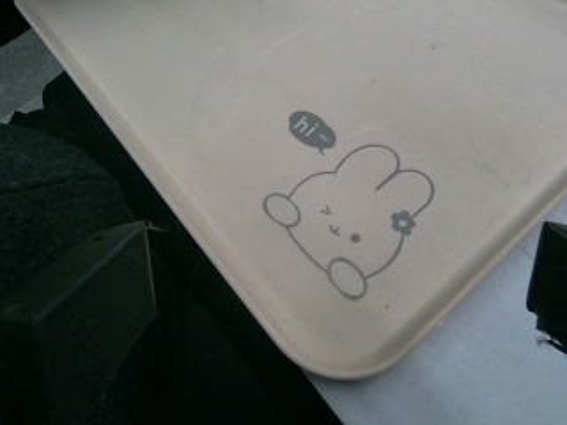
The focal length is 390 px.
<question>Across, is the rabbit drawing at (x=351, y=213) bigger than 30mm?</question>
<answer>Yep.</answer>
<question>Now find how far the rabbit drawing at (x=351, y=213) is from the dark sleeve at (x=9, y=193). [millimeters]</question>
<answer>167mm.</answer>
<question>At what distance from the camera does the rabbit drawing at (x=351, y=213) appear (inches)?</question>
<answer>7in.</answer>
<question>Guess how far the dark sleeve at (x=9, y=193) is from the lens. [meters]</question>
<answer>0.19m.</answer>
